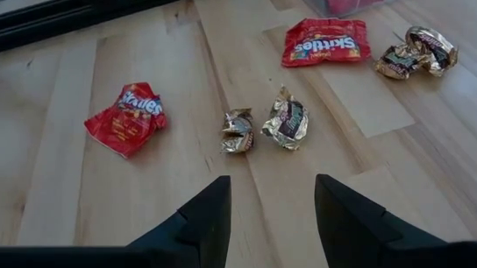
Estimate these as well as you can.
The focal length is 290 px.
### Using a camera-centered coordinate system with x right, y up, z forward, where is the red candy packet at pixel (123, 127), in cm?
-10.3, 0.9, 25.2

### With axes x right, y up, z forward, give the vector in cm that goes from the camera to the gold-and-dark wrapper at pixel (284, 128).
3.5, 0.7, 21.6

